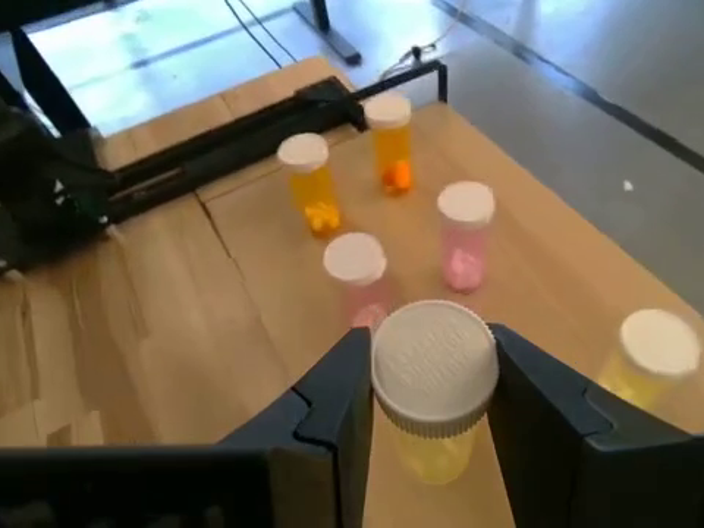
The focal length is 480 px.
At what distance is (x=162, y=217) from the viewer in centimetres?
56.0

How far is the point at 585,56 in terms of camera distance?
2087 millimetres

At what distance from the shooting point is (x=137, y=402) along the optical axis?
0.42 m

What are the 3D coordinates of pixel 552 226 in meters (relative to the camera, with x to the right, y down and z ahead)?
(0.122, -0.023, 0.280)

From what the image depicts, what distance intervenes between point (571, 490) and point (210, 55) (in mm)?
2876

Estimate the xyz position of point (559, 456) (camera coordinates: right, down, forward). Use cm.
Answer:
(2.8, 2.6, 6.2)

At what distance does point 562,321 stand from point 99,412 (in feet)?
1.26

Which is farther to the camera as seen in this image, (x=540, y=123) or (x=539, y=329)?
(x=540, y=123)

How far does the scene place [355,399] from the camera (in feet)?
0.24

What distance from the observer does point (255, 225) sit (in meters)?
0.32

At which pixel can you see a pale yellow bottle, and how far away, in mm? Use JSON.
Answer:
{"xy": [654, 357], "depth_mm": 159}

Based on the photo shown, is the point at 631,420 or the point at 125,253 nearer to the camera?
the point at 631,420

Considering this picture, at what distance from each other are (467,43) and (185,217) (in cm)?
216.2

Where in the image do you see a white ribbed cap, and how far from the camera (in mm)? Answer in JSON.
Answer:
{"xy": [433, 385], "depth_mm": 87}

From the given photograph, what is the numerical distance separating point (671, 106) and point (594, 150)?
0.43 m

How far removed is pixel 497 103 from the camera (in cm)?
197.6

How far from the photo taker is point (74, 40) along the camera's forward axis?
2918 millimetres

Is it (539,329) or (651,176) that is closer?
(539,329)

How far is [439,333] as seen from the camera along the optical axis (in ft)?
0.31
